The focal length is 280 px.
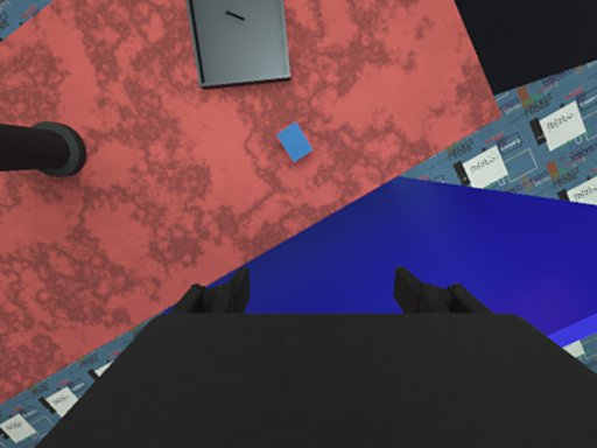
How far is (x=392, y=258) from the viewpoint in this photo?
583 mm

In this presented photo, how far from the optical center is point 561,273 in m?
0.327

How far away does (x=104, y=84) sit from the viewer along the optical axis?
45.2 cm

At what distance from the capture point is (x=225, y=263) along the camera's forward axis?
1.699 ft

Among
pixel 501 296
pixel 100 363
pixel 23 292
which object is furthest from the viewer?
pixel 100 363

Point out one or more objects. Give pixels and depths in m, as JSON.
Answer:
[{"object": "block", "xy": [294, 141], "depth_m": 0.433}, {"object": "tray", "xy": [239, 42], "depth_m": 0.434}]

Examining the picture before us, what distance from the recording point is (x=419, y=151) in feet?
1.543

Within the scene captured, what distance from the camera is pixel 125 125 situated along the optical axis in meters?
0.466

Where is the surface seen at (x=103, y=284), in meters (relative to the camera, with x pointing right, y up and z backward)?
(-0.375, -0.115, -0.530)

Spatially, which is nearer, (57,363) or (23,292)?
(23,292)

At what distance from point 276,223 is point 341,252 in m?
0.324

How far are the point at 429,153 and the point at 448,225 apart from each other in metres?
0.186

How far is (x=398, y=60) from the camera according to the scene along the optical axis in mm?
440

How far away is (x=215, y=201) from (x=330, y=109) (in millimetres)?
254

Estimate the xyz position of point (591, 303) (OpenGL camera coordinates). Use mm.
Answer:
(294, -80, -277)

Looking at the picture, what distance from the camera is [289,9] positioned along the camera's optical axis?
42.6 centimetres

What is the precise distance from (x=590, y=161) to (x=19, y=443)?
3.647 m

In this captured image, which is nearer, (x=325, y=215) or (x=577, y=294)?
(x=577, y=294)
